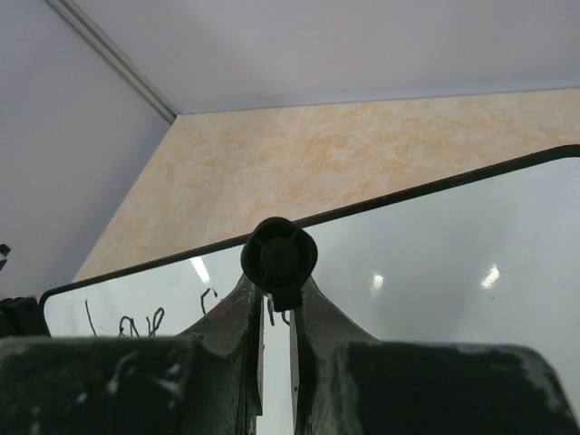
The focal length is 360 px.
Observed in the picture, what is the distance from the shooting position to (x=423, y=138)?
0.47m

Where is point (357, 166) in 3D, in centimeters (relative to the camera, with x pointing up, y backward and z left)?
(7.7, -50.3, -9.6)

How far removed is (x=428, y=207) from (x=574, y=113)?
0.34 metres

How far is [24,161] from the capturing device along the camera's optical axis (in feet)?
2.14

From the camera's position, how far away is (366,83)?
55.0 cm

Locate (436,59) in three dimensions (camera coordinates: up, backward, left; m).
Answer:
(0.214, -0.466, -0.194)

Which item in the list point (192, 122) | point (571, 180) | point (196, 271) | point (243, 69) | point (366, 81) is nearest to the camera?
point (571, 180)

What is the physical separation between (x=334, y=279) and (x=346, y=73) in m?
0.43

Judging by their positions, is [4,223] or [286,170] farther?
[4,223]

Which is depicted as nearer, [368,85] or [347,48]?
[347,48]

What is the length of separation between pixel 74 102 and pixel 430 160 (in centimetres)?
68.2

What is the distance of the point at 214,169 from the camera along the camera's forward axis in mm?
661

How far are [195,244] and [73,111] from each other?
0.40 m

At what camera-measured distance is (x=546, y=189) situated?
0.17 meters

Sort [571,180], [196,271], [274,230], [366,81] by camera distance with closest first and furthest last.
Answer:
[274,230] < [571,180] < [196,271] < [366,81]

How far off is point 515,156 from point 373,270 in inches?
12.08

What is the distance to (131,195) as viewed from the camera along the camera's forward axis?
2.468ft

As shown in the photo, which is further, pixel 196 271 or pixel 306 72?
pixel 306 72

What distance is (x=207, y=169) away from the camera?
66.9 centimetres

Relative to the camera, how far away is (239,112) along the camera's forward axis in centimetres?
71.7

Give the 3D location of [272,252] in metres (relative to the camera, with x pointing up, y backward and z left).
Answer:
(-0.007, -0.084, 0.004)

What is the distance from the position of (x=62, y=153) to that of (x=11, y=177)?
0.321 ft

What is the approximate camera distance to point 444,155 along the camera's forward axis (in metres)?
0.45
